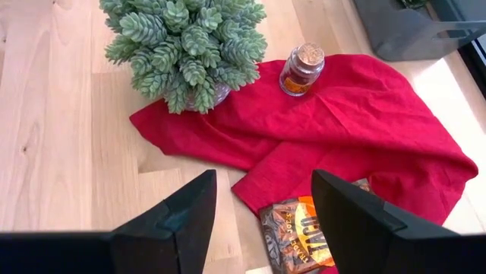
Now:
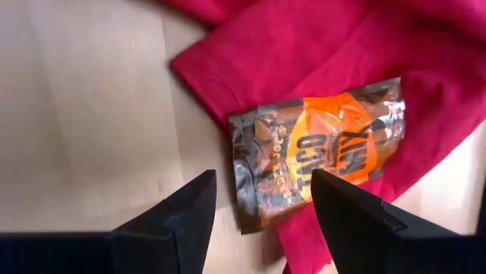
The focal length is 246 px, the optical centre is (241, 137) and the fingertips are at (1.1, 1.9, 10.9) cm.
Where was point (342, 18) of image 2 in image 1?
[310, 156]
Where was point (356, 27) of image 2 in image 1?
[321, 159]
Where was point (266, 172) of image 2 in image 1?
[285, 241]
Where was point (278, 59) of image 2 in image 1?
[279, 180]
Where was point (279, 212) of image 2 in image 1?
[300, 270]
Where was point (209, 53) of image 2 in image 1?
[246, 182]
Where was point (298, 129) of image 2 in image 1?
[298, 214]
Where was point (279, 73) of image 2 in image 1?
[281, 186]
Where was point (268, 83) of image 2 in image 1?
[276, 191]
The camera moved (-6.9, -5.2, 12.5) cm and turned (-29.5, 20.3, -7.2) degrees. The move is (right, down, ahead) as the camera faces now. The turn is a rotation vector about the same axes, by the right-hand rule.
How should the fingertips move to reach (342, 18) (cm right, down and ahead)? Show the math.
In image 1: (310, 156)
Lens distortion: small
Corrected for the turn = (310, 156) rotated by (29.5, -20.3, 7.2) degrees = (227, 26)
Disparity in x = 227 − 342 = -115 px
Pixels from centre = 227 − 241 = -14 px
Depth = (focal length × move right − pixels from centre × move ahead) / disparity = (246 × (-6.9) − (-14) × 12.5) / (-115) = (-1697.4 − (-175)) / (-115) = -1522.4 / (-115) = 13.2 cm
Right of the camera = (x − centre x) × depth / focal length = (342 − 241) × 13.2 / 246 = 5.4 cm
Down from the camera = (y − centre y) × depth / focal length = (18 − 137) × 13.2 / 246 = -6.4 cm
From the fingertips = (right, down, depth) − fingertips = (5.4, -6.4, 13.2) − (1.1, 1.9, 10.9) = (4.3, -8.3, 2.3) cm
Between the fingers? no
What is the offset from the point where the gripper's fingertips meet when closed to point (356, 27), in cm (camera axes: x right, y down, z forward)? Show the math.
In image 1: (321, 159)
Lens distortion: small
Corrected for the turn = (321, 159) rotated by (29.5, -20.3, 7.2) degrees = (237, 32)
Disparity in x = 237 − 356 = -119 px
Pixels from centre = 237 − 241 = -4 px
Depth = (focal length × move right − pixels from centre × move ahead) / disparity = (246 × (-6.9) − (-4) × 12.5) / (-119) = (-1697.4 − (-50)) / (-119) = -1647.4 / (-119) = 13.8 cm
Right of the camera = (x − centre x) × depth / focal length = (356 − 241) × 13.8 / 246 = 6.5 cm
Down from the camera = (y − centre y) × depth / focal length = (27 − 137) × 13.8 / 246 = -6.2 cm
From the fingertips = (right, down, depth) − fingertips = (6.5, -6.2, 13.8) − (1.1, 1.9, 10.9) = (5.4, -8.1, 2.9) cm
Between the fingers? no
